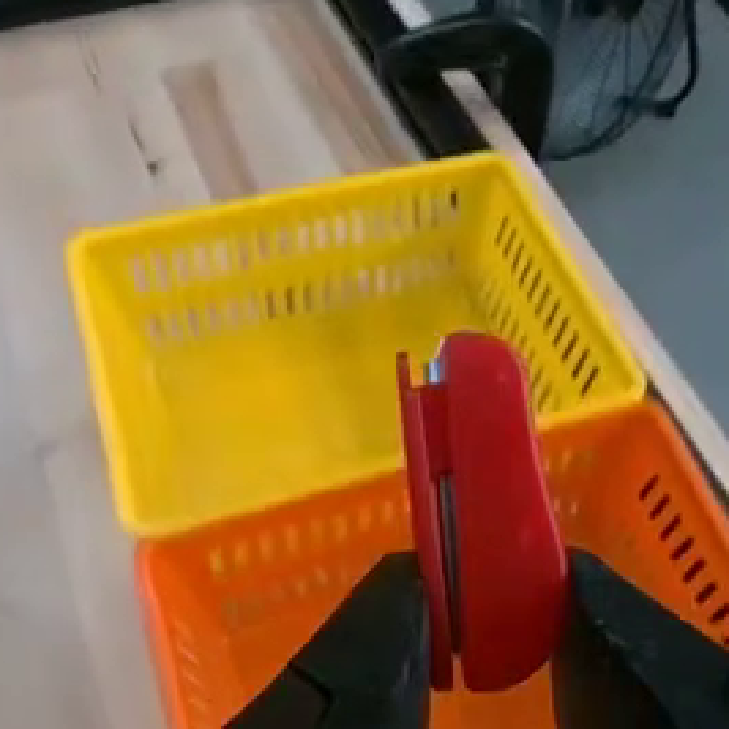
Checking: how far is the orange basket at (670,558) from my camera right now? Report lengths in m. 0.258
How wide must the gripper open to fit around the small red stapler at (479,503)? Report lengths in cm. 1.5
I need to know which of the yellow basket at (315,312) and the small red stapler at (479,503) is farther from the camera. yellow basket
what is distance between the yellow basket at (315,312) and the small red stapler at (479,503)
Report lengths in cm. 23.5
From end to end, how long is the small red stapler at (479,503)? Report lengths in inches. 1.5
